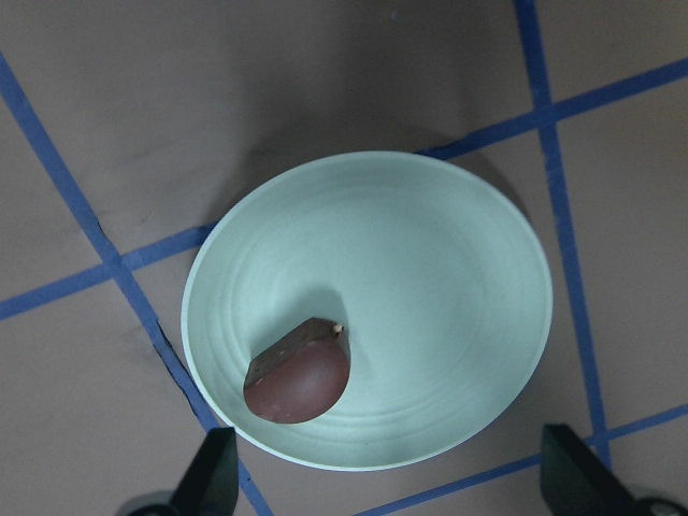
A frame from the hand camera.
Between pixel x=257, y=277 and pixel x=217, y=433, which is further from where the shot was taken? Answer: For pixel x=217, y=433 versus pixel x=257, y=277, the deeper object is pixel x=257, y=277.
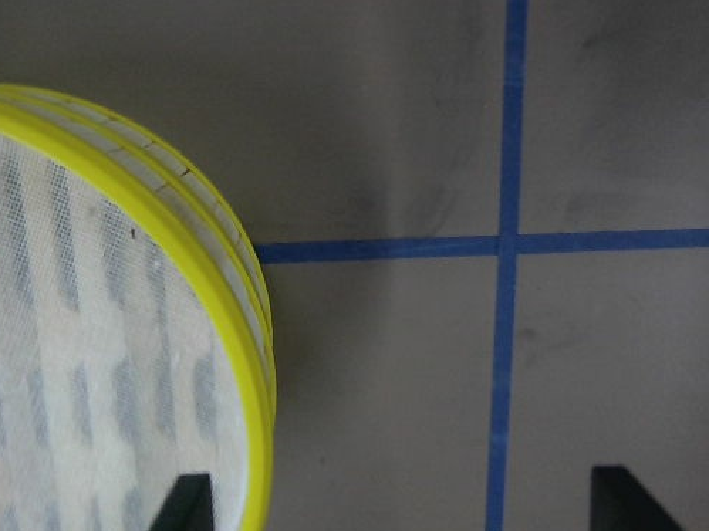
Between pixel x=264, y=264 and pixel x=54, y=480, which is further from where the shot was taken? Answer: For pixel x=54, y=480 versus pixel x=264, y=264, the deeper object is pixel x=264, y=264.
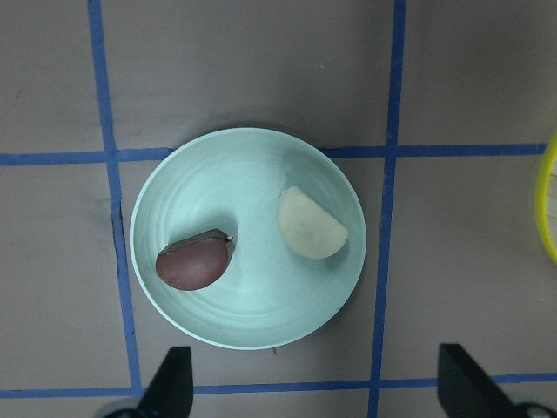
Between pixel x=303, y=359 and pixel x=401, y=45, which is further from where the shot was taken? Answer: For pixel x=401, y=45 versus pixel x=303, y=359, the deeper object is pixel x=303, y=359.
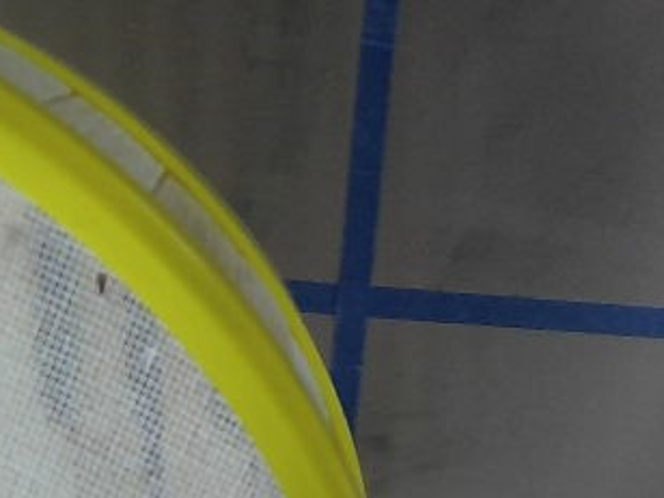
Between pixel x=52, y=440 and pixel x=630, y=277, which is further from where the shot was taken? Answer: For pixel x=630, y=277 versus pixel x=52, y=440, the deeper object is pixel x=630, y=277.
